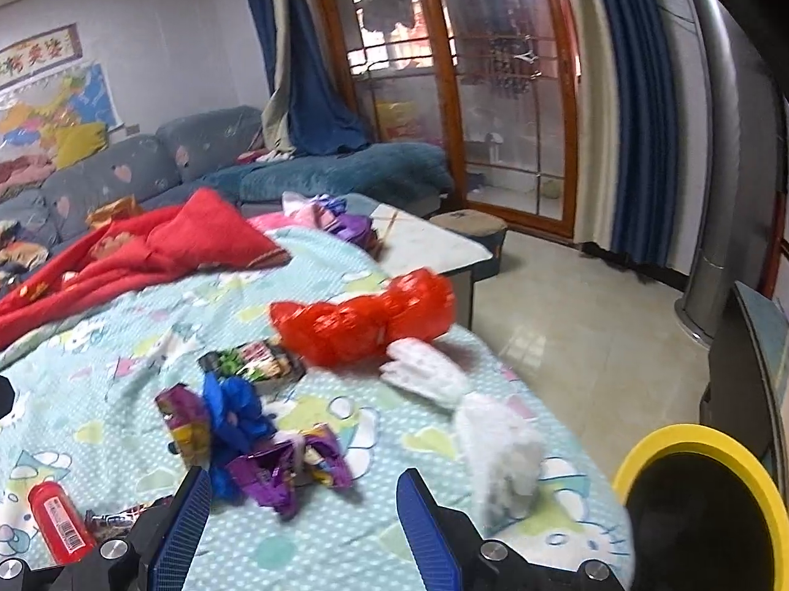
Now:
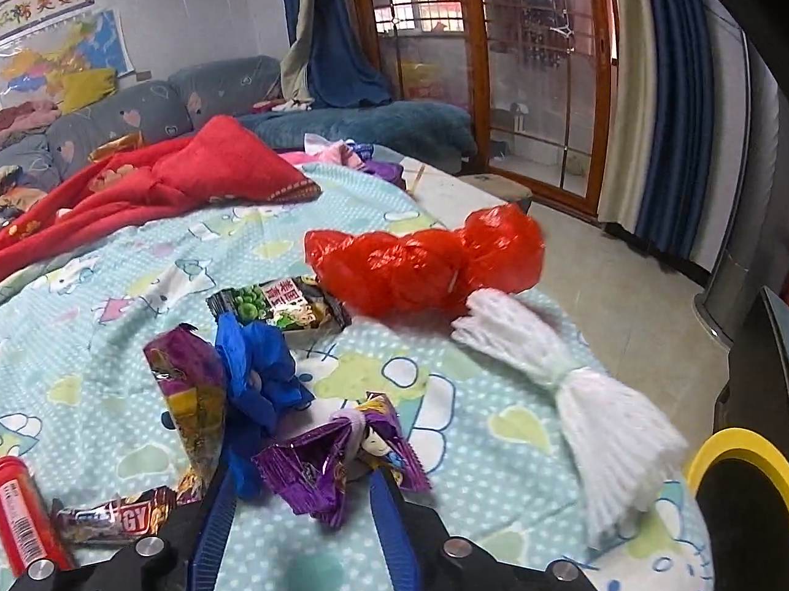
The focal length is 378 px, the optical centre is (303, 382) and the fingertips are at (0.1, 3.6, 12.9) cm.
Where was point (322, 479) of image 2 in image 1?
[274, 480]
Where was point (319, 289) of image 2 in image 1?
[283, 348]
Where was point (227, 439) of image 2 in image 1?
[213, 458]
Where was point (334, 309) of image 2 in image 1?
[294, 362]
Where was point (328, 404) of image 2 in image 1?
[287, 434]
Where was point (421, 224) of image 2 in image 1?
[372, 283]
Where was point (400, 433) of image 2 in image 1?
[338, 452]
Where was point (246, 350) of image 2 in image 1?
[222, 398]
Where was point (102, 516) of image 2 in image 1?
[126, 518]
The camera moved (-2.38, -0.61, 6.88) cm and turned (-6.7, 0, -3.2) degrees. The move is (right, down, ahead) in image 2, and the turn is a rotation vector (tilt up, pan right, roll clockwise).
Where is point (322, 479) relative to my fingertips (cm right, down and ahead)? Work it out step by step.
Same point in image 1: (274, 480)
Lens distortion: small
With the camera's turn undone = (274, 480) rotated by (6.7, 0, 3.2) degrees = (271, 432)
Parallax in x = 271 - 322 = -51 px
Pixels from centre = 271 - 303 = -32 px
Depth = (focal length * move right - pixels from centre * move ahead) / parallax = (378 * (-2.38) - (-32) * 6.88) / (-51) = (-899.64 - (-220.16)) / (-51) = -679.48 / (-51) = 13.3 cm
Right of the camera = (x - centre x) * depth / focal length = (322 - 303) * 13.3 / 378 = 0.7 cm
Down from the camera = (y - centre y) * depth / focal length = (479 - 382) * 13.3 / 378 = 3.4 cm
Offset = (right, down, depth) - fingertips = (0.7, 3.4, 13.3) - (0.1, 3.6, 12.9) = (0.6, -0.2, 0.4) cm
Would closing now pinch that exact spot? yes
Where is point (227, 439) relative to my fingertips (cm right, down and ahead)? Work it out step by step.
Same point in image 1: (213, 458)
Lens distortion: too large to triangulate
Depth by eye ≈ 14.6 cm
Right of the camera = (x - centre x) * depth / focal length = (227 - 303) * 14.6 / 378 = -2.9 cm
Down from the camera = (y - centre y) * depth / focal length = (439 - 382) * 14.6 / 378 = 2.2 cm
Offset = (right, down, depth) - fingertips = (-2.9, 2.2, 14.6) - (0.1, 3.6, 12.9) = (-3.0, -1.4, 1.7) cm
Would closing now pinch that exact spot? no
